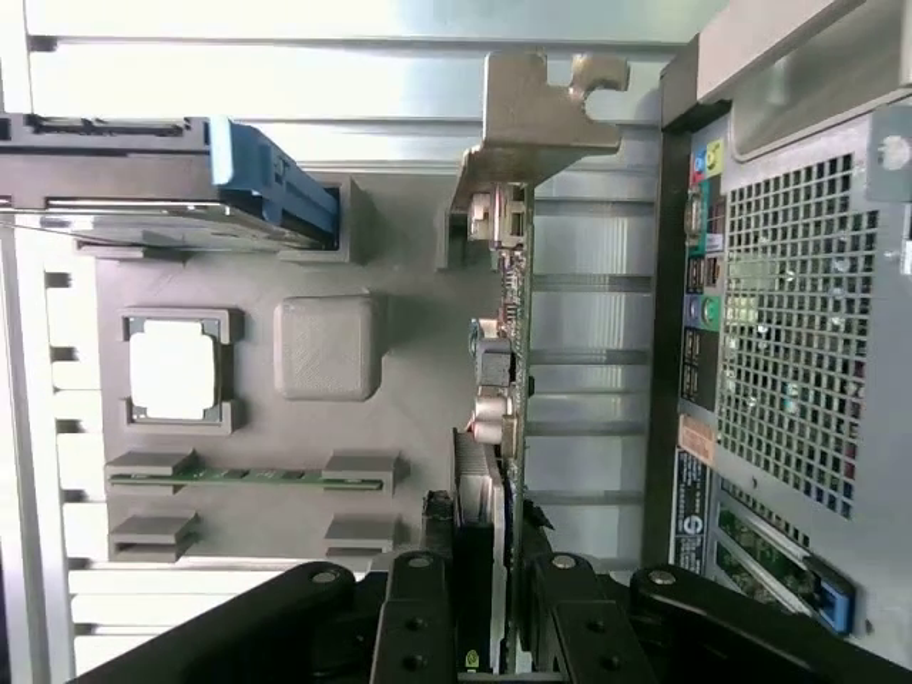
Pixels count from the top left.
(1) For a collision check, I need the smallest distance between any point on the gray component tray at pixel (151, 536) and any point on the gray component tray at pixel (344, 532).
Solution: Approximately 7 centimeters.
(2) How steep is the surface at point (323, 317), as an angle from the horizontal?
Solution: Approximately 7°.
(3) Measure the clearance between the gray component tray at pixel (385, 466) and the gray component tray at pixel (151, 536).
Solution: Approximately 8 centimeters.
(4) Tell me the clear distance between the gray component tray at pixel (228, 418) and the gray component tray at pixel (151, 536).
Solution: Approximately 4 centimeters.
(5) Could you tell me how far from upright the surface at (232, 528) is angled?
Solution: Approximately 89°.
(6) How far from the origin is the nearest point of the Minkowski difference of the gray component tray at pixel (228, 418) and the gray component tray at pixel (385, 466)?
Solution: Approximately 5 centimeters.
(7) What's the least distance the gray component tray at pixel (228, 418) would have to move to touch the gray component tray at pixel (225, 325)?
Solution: Approximately 3 centimeters.
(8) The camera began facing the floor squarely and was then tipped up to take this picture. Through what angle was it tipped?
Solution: Approximately 6°.
